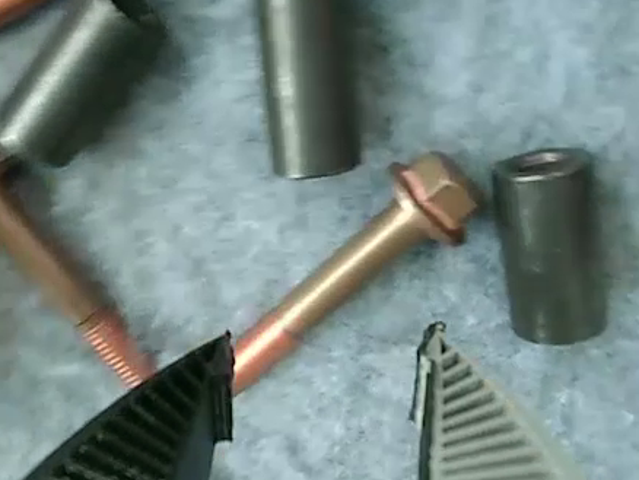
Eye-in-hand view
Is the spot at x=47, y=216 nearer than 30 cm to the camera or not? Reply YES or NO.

YES.

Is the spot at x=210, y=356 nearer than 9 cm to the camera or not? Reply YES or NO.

NO.

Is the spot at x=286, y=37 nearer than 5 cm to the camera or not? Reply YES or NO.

NO.

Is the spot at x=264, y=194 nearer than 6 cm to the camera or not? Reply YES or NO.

NO.

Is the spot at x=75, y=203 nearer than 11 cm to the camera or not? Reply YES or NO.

NO.

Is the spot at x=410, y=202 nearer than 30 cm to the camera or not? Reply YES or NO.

YES.

